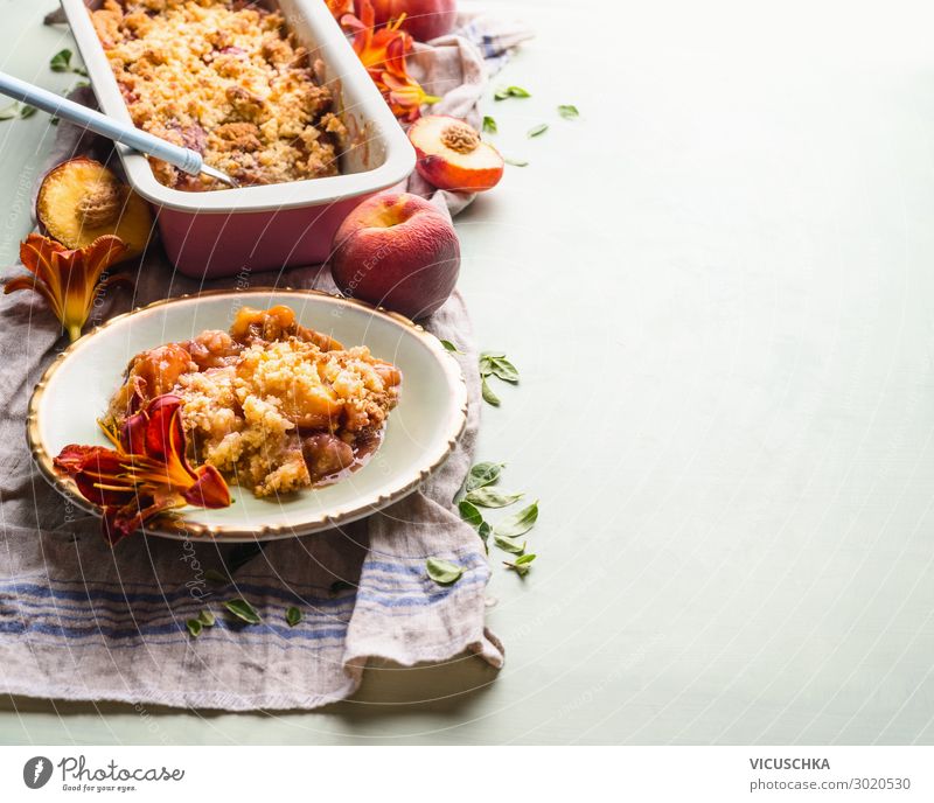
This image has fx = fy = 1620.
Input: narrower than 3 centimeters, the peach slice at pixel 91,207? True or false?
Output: false
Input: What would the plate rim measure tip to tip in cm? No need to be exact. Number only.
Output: 22
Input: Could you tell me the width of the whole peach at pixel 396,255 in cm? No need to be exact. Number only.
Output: 8
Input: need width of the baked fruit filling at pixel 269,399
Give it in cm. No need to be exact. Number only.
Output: 14
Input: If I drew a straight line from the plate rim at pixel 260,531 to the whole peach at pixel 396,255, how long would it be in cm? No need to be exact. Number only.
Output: 22
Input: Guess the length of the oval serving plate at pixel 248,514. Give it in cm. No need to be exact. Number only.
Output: 23
